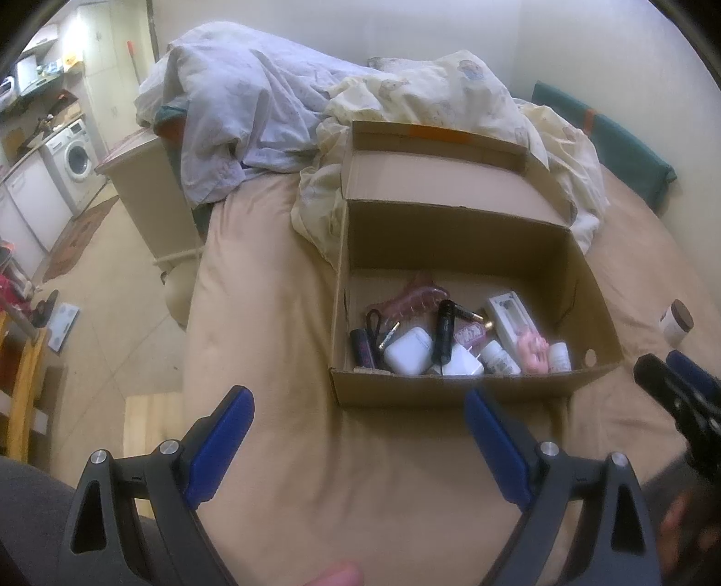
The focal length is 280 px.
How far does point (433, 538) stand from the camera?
0.562 ft

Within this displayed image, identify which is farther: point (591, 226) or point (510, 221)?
point (591, 226)

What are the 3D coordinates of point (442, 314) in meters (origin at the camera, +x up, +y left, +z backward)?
(-0.023, -0.089, -0.298)

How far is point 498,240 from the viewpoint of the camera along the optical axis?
310 millimetres

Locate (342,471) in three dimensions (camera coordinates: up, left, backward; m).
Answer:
(-0.157, 0.016, -0.214)

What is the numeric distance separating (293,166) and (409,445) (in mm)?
529

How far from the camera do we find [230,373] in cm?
27.1

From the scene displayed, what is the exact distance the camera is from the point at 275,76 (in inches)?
19.92

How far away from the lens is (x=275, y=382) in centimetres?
26.7

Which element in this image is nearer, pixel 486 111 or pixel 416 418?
pixel 416 418

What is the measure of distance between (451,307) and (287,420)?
0.688 ft

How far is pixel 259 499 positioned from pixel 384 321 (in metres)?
0.227

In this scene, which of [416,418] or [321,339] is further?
[321,339]

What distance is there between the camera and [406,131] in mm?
379

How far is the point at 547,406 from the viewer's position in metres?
0.248

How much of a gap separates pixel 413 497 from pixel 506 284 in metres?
0.290

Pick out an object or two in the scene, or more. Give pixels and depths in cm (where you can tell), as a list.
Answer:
- white case [409, 351]: 27.4 cm
- washing machine [74, 157]
- pink clip [418, 295]: 32.6 cm
- open cardboard box [459, 391]: 20.8 cm
- black tube [444, 329]: 27.7 cm
- tan bed sheet [317, 479]: 20.8 cm

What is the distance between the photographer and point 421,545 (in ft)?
0.549
